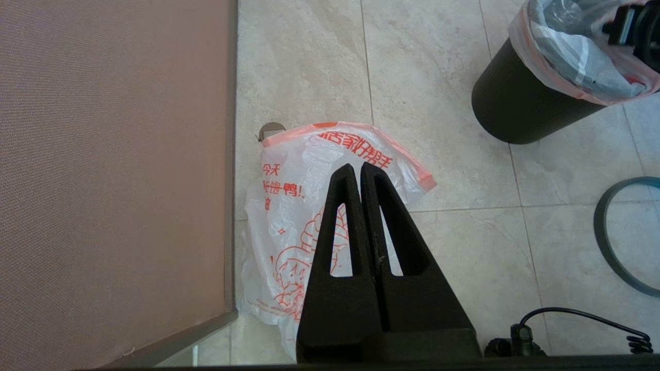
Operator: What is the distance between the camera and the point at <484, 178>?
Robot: It's about 73 cm away.
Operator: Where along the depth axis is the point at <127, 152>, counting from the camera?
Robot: Close to 34 cm.
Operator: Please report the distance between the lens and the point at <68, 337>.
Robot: Close to 26 cm.
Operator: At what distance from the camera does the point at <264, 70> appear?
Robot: The camera is 76 cm from the point at <264, 70>.
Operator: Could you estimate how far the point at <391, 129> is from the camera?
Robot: It's 74 cm away.
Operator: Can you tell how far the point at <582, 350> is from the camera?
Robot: I'd estimate 67 cm.
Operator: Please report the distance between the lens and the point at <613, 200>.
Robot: That's 73 cm.
